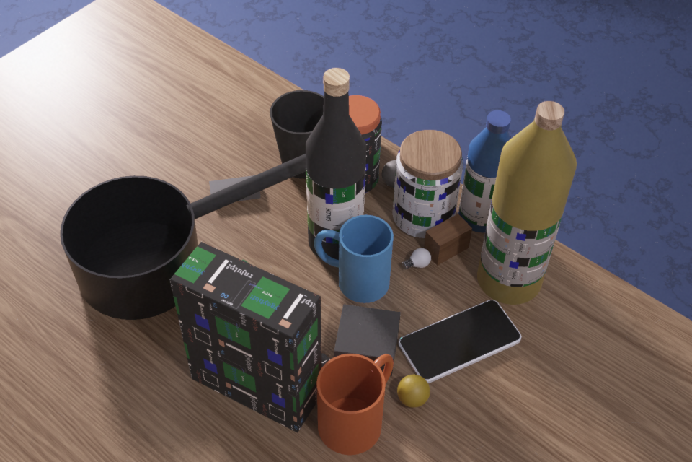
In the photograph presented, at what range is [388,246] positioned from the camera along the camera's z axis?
3.917ft

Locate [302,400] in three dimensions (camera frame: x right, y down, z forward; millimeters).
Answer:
(-51, 196, 1102)

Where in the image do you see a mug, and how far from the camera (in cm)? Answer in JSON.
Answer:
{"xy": [352, 393], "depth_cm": 115.8}

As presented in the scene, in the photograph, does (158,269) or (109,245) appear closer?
(158,269)

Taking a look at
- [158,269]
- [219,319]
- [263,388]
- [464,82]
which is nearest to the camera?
[219,319]

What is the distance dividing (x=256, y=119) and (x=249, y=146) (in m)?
0.058

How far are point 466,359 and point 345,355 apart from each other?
18.7cm

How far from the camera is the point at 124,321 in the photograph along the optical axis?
1237 millimetres

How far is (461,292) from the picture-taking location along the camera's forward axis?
4.176ft

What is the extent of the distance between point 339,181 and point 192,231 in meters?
0.200

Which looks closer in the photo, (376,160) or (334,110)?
(334,110)

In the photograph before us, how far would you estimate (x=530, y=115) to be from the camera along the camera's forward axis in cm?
238.3

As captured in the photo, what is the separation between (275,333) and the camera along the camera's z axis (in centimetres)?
98.9

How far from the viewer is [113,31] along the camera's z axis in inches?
63.20

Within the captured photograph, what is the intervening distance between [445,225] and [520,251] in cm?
14.5

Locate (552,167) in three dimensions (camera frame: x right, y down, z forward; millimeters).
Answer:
(233, -72, 1073)

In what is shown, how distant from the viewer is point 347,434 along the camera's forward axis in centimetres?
108.2

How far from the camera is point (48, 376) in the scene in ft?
3.885
